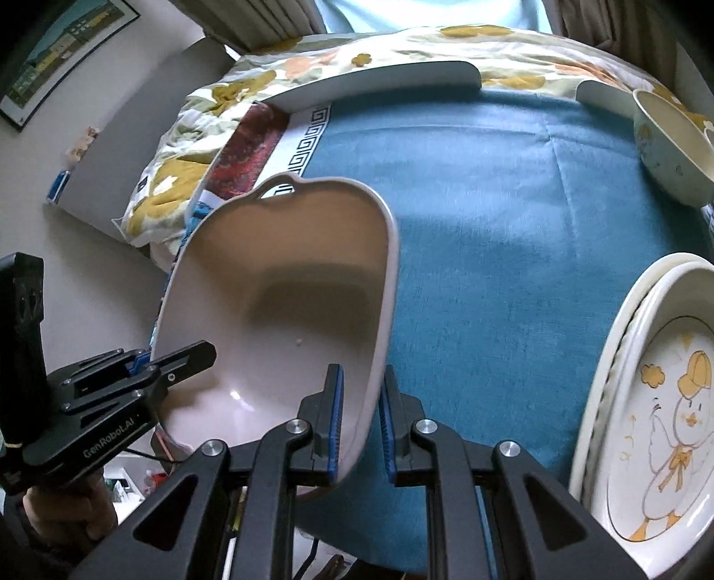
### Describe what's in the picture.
A robot gripper is at a beige basin over a blue-covered table, with a duck-print dish and a bowl on the right, a second robot arm on the left, and a bed with floral bedding behind.

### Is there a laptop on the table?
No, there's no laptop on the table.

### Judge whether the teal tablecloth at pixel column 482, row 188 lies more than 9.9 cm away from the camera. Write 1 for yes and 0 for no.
1

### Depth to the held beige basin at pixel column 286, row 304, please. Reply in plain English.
Depth: 18.6 cm.

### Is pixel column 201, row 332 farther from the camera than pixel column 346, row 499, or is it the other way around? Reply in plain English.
Pixel column 201, row 332.

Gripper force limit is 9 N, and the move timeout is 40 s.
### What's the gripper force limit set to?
9 N

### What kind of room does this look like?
It looks like a bedroom, with a bed and curtains behind the table.

